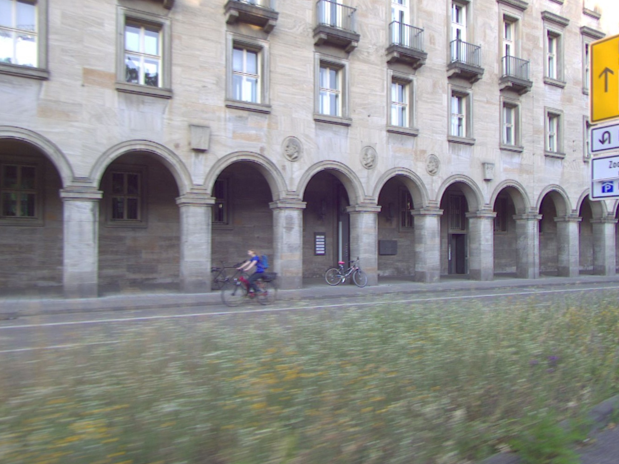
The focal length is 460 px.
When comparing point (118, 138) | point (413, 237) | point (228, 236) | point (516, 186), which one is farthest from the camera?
point (516, 186)

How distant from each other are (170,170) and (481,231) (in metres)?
14.9

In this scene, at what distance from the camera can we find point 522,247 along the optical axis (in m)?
24.7

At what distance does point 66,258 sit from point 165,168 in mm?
6064

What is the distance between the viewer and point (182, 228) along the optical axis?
15164 millimetres

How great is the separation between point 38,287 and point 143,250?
13.2 ft

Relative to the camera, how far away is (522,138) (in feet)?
80.7

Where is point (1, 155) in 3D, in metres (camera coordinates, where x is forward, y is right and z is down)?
(15.36, -10.67, -2.52)

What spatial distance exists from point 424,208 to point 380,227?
3.61m

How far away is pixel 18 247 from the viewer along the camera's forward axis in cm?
1560

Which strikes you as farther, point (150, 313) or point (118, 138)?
point (118, 138)

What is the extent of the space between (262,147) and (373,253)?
6388 millimetres

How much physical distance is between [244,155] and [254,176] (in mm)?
3974

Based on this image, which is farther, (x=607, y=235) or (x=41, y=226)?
(x=607, y=235)

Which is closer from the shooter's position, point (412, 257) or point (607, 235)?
point (412, 257)

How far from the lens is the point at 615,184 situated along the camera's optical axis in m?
8.63

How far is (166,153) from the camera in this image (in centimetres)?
1489

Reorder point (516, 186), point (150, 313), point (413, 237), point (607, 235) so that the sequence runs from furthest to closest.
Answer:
point (607, 235) > point (516, 186) > point (413, 237) > point (150, 313)

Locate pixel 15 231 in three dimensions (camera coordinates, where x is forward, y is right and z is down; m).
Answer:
(15.57, -10.30, -0.03)

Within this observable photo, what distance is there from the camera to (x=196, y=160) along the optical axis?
1546 centimetres

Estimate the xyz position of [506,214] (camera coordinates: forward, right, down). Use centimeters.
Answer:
(2923, 1230, -102)

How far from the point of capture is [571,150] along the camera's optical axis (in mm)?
26795

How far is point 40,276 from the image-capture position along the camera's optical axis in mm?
15918
